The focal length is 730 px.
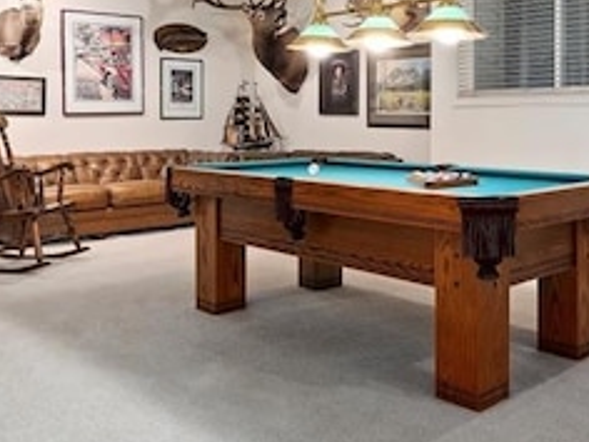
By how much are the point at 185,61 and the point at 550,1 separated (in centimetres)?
454

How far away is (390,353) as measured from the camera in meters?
3.64

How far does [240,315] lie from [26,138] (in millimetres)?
4055

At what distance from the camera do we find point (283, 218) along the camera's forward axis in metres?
3.65

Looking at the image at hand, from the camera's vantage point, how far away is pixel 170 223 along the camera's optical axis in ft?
25.0

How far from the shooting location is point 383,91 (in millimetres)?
7357

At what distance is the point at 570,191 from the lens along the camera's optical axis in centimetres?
302

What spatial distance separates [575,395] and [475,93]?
131 inches

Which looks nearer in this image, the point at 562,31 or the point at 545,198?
the point at 545,198

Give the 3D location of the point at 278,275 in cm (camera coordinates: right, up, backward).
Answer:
(-10, -36, -533)

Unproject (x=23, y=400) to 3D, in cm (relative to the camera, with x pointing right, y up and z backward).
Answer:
(-108, -70, -320)

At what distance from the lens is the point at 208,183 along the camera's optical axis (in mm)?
4209

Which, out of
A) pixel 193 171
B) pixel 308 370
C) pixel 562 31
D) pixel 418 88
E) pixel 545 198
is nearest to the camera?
pixel 545 198

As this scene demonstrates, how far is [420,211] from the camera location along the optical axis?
2.88m

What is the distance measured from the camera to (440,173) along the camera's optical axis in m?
3.76

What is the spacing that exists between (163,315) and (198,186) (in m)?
0.77

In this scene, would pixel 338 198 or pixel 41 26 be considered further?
pixel 41 26

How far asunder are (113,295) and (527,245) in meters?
2.80

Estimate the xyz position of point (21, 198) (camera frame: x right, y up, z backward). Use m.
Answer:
(-2.14, 0.22, -6.01)

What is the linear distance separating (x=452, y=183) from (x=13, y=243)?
3946mm

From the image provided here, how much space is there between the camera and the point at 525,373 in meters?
3.32

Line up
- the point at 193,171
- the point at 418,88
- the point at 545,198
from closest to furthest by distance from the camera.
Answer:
the point at 545,198, the point at 193,171, the point at 418,88

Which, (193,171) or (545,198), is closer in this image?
(545,198)
